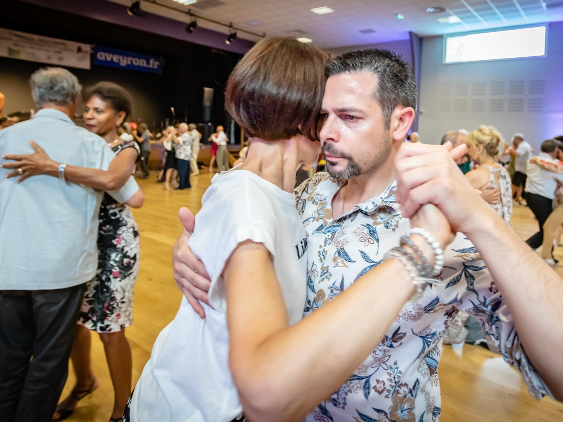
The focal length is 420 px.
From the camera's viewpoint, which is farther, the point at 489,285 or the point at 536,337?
the point at 489,285

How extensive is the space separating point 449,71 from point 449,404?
1305 cm

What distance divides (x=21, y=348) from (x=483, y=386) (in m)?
2.56

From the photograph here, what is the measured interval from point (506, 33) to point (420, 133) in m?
3.85

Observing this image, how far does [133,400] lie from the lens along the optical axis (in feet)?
3.45

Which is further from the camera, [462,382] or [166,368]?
[462,382]

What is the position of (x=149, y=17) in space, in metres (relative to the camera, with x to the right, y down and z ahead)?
(-3.77, -5.55, 12.22)

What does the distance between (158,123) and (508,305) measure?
17446 mm

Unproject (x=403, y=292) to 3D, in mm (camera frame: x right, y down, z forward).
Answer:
(177, 119, 603)

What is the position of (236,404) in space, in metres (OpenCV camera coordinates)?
(-0.09, 0.39, 0.85)

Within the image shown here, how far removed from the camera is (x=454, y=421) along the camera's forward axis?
2256 millimetres

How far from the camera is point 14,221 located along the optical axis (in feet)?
5.85

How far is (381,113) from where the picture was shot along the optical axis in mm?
1059

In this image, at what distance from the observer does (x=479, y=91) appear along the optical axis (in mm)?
12824

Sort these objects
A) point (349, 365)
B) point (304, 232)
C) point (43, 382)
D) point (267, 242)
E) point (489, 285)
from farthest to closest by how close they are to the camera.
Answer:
point (43, 382)
point (304, 232)
point (489, 285)
point (267, 242)
point (349, 365)

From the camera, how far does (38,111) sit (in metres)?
1.96

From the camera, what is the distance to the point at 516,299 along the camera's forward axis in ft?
2.17

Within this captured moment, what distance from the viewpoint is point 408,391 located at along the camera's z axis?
102 cm

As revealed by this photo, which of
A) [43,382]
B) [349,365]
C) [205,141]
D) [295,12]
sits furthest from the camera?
[205,141]

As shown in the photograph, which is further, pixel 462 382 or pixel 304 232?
pixel 462 382

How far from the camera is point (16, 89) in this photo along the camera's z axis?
13210 millimetres

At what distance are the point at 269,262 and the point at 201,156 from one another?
49.0ft

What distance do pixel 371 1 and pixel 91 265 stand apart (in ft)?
33.7
